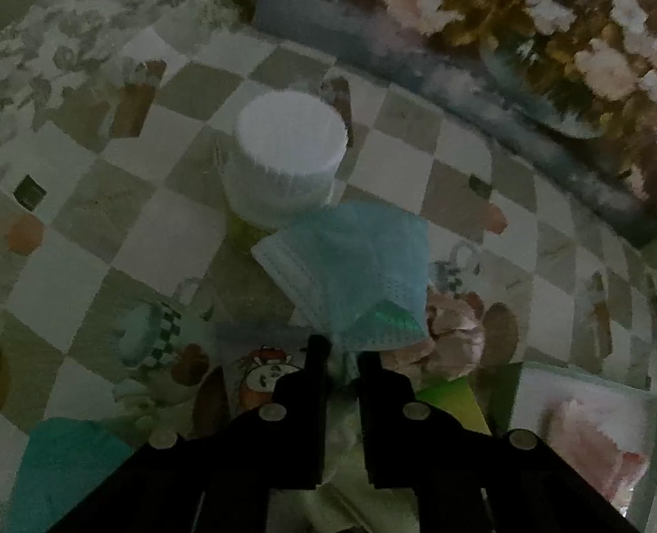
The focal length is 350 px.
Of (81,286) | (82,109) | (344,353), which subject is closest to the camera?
(344,353)

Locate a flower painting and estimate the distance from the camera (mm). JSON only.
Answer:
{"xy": [538, 8], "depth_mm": 207}

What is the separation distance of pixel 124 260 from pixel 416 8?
32.2cm

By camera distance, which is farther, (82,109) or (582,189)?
(582,189)

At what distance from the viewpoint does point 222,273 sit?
21.3cm

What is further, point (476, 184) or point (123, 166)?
point (476, 184)

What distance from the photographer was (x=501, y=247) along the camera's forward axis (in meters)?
0.272

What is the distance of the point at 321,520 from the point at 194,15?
43.2 centimetres

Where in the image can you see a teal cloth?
(55, 467)

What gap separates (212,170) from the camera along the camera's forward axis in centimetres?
23.6

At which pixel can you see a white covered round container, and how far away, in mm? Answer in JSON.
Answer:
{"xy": [284, 155], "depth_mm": 135}

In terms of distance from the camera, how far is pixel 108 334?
0.181 meters

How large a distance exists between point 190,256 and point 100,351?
0.281ft

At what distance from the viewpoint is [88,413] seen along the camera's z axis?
0.160m

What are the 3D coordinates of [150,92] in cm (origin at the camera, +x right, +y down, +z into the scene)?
(-15.2, -14.6, 24.2)

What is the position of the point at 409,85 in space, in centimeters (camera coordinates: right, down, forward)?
(8.2, -18.5, 31.5)

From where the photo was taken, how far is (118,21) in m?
0.271

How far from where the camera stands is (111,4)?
0.918 feet

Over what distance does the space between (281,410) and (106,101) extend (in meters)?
0.278

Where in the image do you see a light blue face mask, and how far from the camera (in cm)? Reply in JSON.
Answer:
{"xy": [356, 264], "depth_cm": 11.3}

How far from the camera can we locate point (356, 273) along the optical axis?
111 mm
